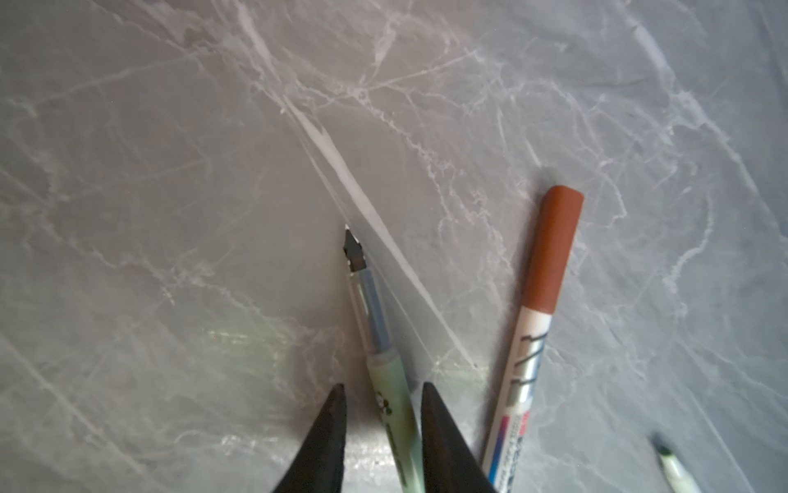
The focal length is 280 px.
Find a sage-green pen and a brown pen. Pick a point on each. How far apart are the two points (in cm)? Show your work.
Sage-green pen: pixel (398, 417), depth ≈ 9.2 cm
Brown pen: pixel (532, 336), depth ≈ 9.7 cm
Offset across the image ≈ 5.3 cm
Depth offset = 9.7 - 9.2 = 0.5 cm
Distance = √(offset across the image² + depth offset²) = √(5.3² + 0.5²) = 5.3 cm
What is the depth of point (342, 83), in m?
0.098
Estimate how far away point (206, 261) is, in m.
0.095
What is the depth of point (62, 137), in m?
0.090
